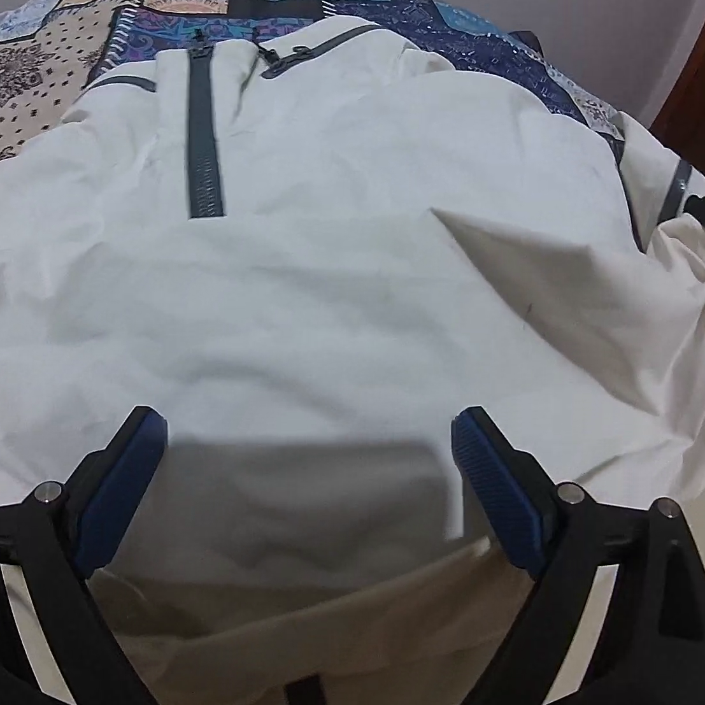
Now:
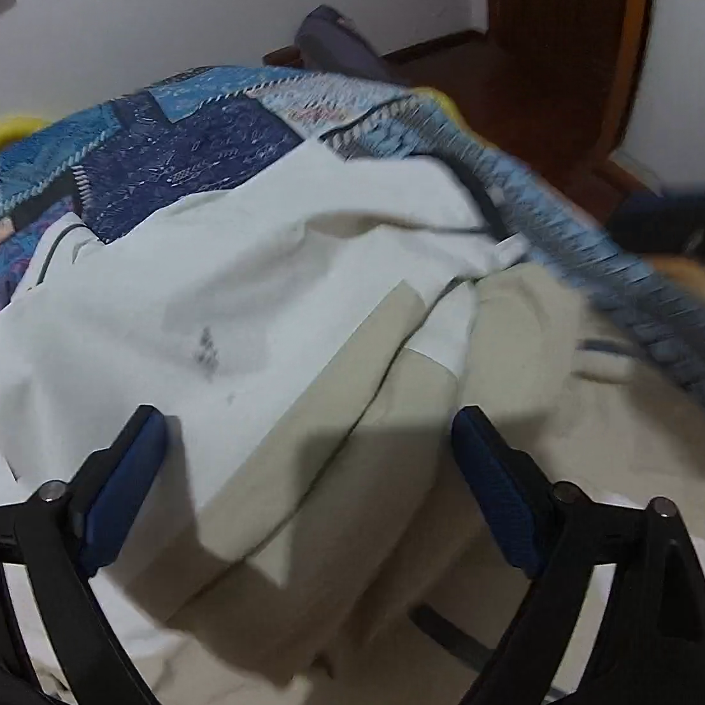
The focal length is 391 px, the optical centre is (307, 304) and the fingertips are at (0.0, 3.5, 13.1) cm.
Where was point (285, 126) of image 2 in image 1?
[572, 104]
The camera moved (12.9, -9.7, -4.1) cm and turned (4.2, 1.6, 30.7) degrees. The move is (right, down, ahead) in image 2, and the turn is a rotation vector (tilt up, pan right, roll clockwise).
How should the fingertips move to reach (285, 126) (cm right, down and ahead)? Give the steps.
In image 1: (572, 104)
Lens distortion: too large to triangulate
Depth ≈ 31.8 cm
Right of the camera ≈ -1.9 cm
Down from the camera ≈ -15.6 cm
Offset = (right, down, depth) − fingertips = (-1.9, -15.6, 31.8) − (0.0, 3.5, 13.1) = (-1.9, -19.1, 18.7) cm
Between the fingers? no
